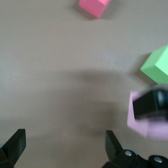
Find the depth of the red-pink block near x=94, y=6. (in cm) Reply in plain English.
I'd estimate 31.4 cm.
Find the depth of the green block near x=164, y=64. (in cm) Reply in plain English.
I'd estimate 28.8 cm.
left or right for the green block near x=164, y=64
Reply in plain English.
Right!
